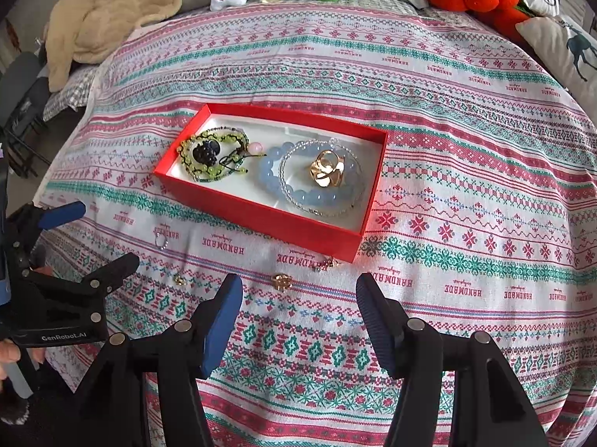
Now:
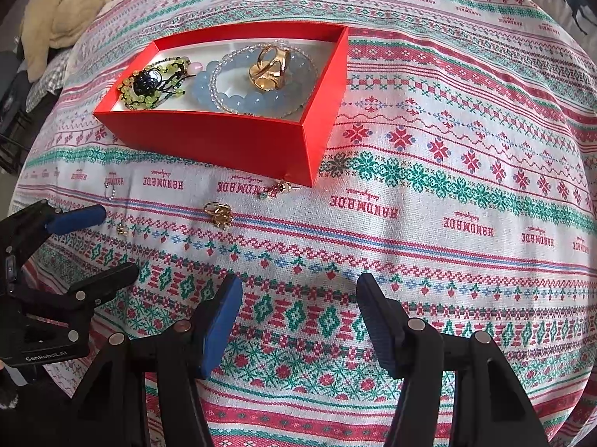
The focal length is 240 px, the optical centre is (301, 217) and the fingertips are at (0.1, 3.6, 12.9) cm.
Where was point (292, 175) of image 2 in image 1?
[339, 254]
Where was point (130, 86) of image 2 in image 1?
[188, 150]
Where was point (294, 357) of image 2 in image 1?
[338, 384]
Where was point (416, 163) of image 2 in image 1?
[428, 244]
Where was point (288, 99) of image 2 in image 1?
[342, 199]
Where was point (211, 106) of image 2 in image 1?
[281, 197]
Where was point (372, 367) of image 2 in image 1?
[391, 390]
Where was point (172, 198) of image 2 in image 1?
[233, 261]
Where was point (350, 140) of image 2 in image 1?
[381, 226]
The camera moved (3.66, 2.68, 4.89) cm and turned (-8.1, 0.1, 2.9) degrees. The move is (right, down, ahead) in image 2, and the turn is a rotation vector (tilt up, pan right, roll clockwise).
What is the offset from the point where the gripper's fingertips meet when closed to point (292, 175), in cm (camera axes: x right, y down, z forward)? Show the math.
Match in image 1: (339, 254)
Lens distortion: small
Without the rotation = (339, 254) rotated by (8.1, -0.1, -2.9) degrees = (339, 218)
Parallax in x = 339 - 292 = 47 px
Pixels from centre = 339 - 301 = 38 px
Depth = (focal length * move right - pixels from centre * move ahead) / parallax = (240 * 3.66 - 38 * 4.89) / 47 = (878.4 - 185.82) / 47 = 692.58 / 47 = 14.7 cm
Right of the camera = (x - centre x) * depth / focal length = (292 - 301) * 14.7 / 240 = -0.6 cm
Down from the camera = (y - centre y) * depth / focal length = (175 - 217) * 14.7 / 240 = -2.6 cm
From the fingertips = (right, down, depth) - fingertips = (-0.6, -2.6, 14.7) - (0.1, 3.6, 12.9) = (-0.7, -6.2, 1.8) cm
If I closed now, would that point be between the fingertips? no
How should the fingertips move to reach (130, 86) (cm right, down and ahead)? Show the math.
Match in image 1: (188, 150)
Lens distortion: too large to triangulate
Estimated depth ~ 14.2 cm
Right of the camera ~ -14.6 cm
Down from the camera ~ -11.2 cm
From the fingertips = (right, down, depth) - fingertips = (-14.6, -11.2, 14.2) - (0.1, 3.6, 12.9) = (-14.7, -14.8, 1.3) cm
If I closed now, would that point be between the fingertips? no
